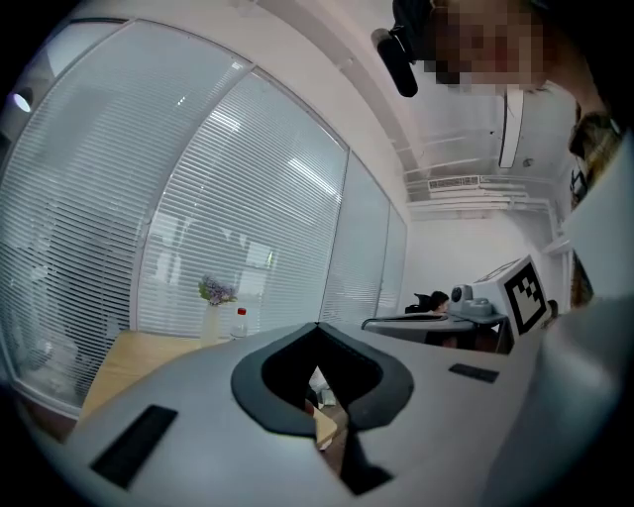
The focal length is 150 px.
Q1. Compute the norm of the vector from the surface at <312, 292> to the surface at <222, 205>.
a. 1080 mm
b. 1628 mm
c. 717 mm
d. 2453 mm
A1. c.

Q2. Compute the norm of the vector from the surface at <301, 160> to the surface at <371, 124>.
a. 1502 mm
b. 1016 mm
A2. a.

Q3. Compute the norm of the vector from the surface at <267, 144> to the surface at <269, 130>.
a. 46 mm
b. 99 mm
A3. b.

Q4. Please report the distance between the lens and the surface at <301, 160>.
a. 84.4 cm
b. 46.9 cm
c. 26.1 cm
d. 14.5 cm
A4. a.

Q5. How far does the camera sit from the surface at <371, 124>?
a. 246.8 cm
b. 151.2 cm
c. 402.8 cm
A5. b.

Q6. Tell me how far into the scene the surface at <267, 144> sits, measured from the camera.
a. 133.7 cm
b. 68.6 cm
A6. b.

